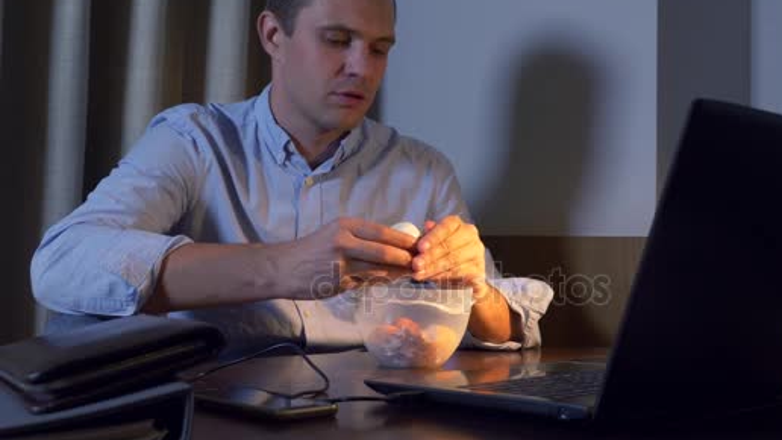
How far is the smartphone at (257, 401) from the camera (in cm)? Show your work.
Edge pixels: (194, 391), (334, 415)
Actual size parallel to the image plane: about 11.7 cm
Size in the image = sqrt((334 - 194)^2 + (415 - 391)^2) = 142 px
Focal length: about 900 px
Depth = focal length * actual size / size in the image = 900 * 11.7 / 142 = 74.2 cm
